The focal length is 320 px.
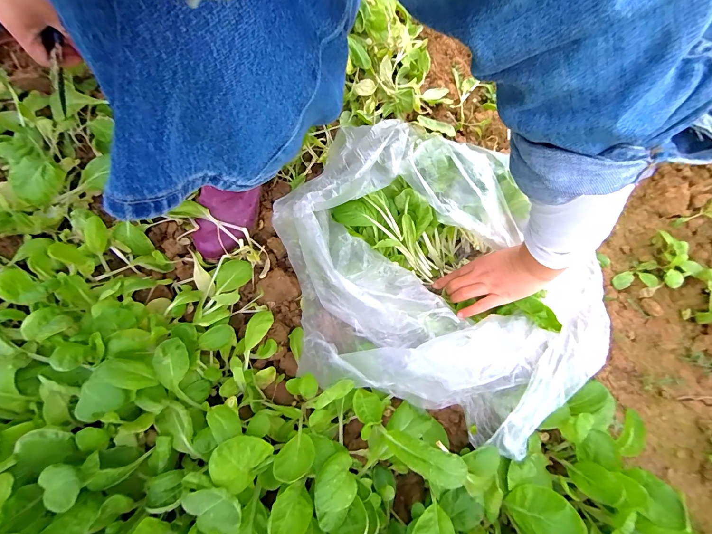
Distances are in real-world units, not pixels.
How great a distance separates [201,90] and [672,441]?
82.4 centimetres

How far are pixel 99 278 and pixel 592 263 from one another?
69.8 centimetres

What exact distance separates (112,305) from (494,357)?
1.539ft

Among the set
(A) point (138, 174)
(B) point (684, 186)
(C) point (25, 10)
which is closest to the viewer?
(A) point (138, 174)

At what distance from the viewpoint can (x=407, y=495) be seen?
45.9 centimetres

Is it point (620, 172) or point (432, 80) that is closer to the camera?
point (620, 172)

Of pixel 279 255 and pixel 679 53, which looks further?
pixel 279 255

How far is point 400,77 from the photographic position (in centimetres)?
60.5

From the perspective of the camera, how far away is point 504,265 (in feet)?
1.357

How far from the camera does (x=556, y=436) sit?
500 mm

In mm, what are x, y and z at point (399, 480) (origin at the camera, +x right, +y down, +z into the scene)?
(64, 313, 469)

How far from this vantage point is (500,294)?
0.419m

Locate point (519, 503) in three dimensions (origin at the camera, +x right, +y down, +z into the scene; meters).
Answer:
(0.194, 0.281, 0.379)

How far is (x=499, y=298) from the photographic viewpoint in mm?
419

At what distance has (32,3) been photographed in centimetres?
35.5

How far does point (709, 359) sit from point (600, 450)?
1.047 ft

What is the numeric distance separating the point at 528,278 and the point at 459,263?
135mm

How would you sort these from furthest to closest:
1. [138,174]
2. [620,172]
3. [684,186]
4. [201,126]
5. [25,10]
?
1. [684,186]
2. [25,10]
3. [620,172]
4. [201,126]
5. [138,174]

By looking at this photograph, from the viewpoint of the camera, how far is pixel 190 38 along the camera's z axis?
132 mm

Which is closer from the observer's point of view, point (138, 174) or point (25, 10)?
point (138, 174)

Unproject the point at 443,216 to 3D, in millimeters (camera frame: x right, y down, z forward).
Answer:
(120, -69, 436)

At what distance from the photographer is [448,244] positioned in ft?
1.690

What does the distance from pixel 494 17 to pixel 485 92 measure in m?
0.589
